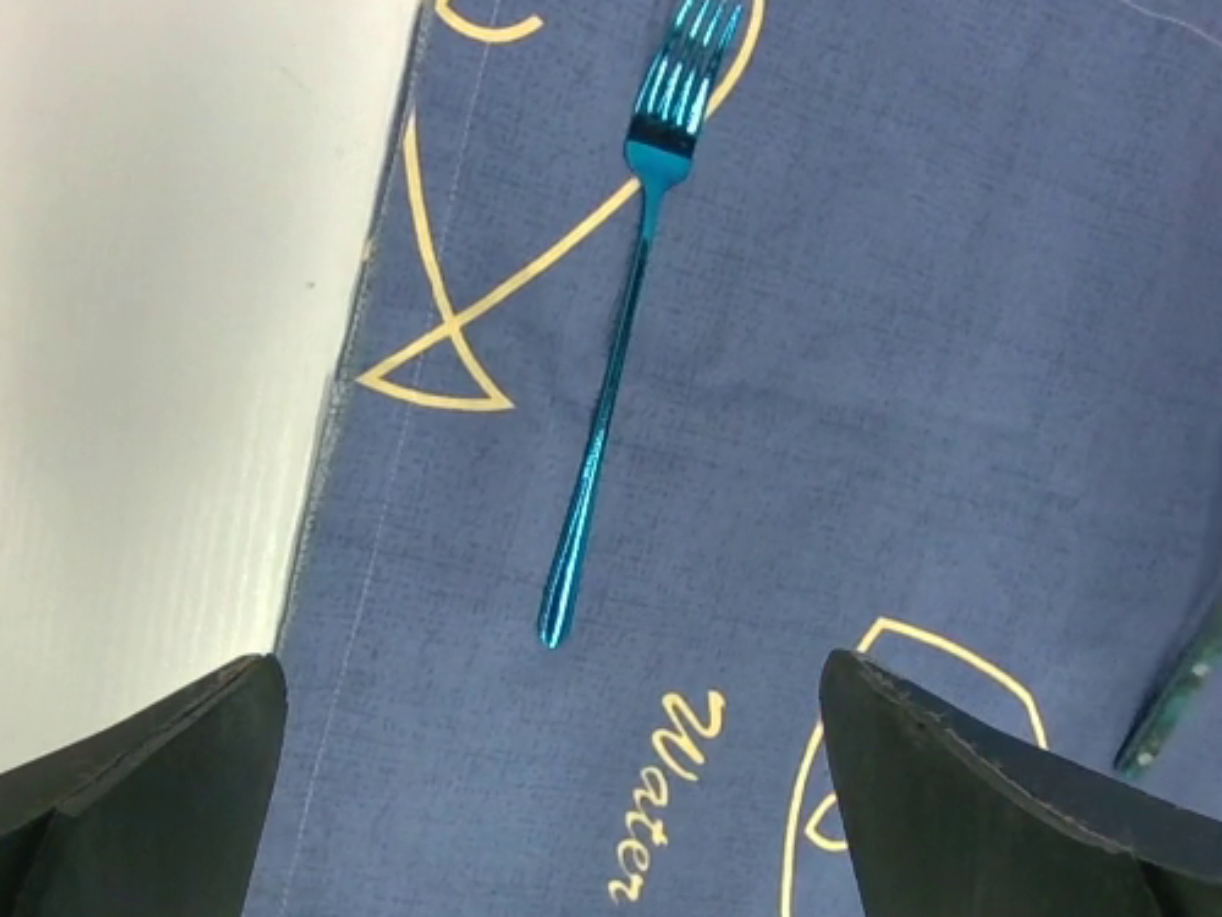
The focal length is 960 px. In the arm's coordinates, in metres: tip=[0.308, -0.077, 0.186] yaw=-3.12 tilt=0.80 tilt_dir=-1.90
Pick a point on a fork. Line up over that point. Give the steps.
Fork: pixel (673, 91)
Going straight down, the gripper lands at: (382, 552)
Gap right in the image ~ 0.097 m
Gap up in the image ~ 0.148 m
Image right, in the arm's axes = (cos(yaw), sin(yaw)) = (cos(-3.12), sin(-3.12)) = (-1.000, -0.022)
Image up, in the arm's axes = (-sin(yaw), cos(yaw)) = (0.022, -1.000)
Move = gap right * image right + gap up * image up = 0.097 * (-1.000, -0.022) + 0.148 * (0.022, -1.000) = (-0.094, -0.150) m
Goal = tip + move = (0.308, -0.077) + (-0.094, -0.150) = (0.214, -0.227) m
Distance to move = sqrt((-0.094)**2 + (-0.150)**2) = 0.177 m
Lined up before moving (within 0.02 m)? 0.177 >= 0.02, so no
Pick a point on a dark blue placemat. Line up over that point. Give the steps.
Dark blue placemat: pixel (966, 360)
Going straight down, the gripper lands at: (382, 552)
Gap right in the image ~ 0.222 m
Gap up in the image ~ 0.064 m
Image right, in the arm's axes = (cos(yaw), sin(yaw)) = (cos(-3.12), sin(-3.12)) = (-1.000, -0.022)
Image up, in the arm's axes = (-sin(yaw), cos(yaw)) = (0.022, -1.000)
Move = gap right * image right + gap up * image up = 0.222 * (-1.000, -0.022) + 0.064 * (0.022, -1.000) = (-0.221, -0.069) m
Goal = tip + move = (0.308, -0.077) + (-0.221, -0.069) = (0.087, -0.146) m
Distance to move = sqrt((-0.221)**2 + (-0.069)**2) = 0.232 m
Lined up before moving (within 0.02 m)? 0.232 >= 0.02, so no
